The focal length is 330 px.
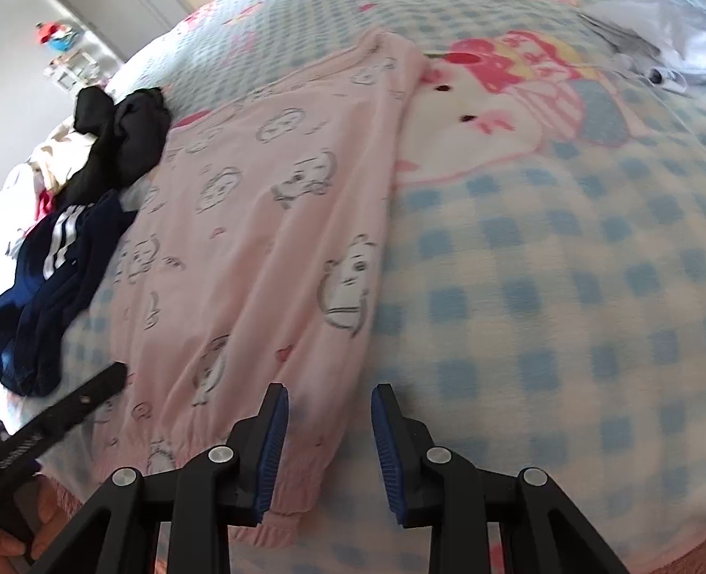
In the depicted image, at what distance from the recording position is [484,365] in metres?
0.111

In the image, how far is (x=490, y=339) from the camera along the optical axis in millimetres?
113

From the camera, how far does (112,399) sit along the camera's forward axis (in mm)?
158

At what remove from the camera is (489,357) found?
0.363 feet

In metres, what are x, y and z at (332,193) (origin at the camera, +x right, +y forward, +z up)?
(-0.010, 0.160, 0.047)

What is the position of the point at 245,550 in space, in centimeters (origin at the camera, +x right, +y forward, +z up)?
(-4.9, 11.3, -12.7)

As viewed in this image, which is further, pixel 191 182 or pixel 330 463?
pixel 191 182

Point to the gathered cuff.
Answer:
[276,505]

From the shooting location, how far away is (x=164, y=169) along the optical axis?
277 mm

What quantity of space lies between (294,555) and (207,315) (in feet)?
0.405

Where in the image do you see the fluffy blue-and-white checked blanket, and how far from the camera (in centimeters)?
[568, 309], 10.4 centimeters

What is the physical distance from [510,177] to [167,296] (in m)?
0.200

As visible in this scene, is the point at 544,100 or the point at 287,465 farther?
the point at 544,100

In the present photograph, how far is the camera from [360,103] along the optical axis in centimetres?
19.8

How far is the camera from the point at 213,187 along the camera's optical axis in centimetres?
21.0

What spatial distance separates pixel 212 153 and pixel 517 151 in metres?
0.226

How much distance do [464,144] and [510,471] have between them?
15.8cm

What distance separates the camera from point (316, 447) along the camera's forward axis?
116mm

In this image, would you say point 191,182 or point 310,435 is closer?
point 310,435
